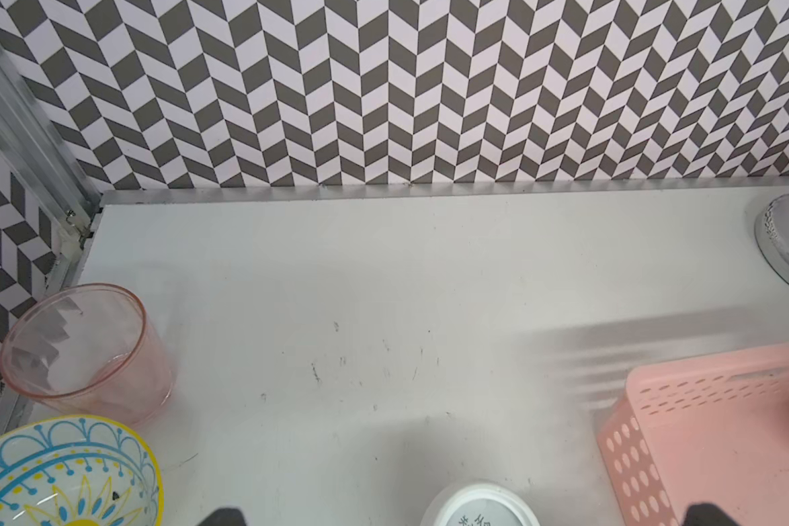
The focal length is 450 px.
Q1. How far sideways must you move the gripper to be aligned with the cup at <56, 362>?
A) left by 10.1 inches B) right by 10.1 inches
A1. A

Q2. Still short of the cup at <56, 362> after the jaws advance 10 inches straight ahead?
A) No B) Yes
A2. A

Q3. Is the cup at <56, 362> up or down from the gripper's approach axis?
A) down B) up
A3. A

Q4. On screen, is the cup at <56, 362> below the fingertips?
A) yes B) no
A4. B

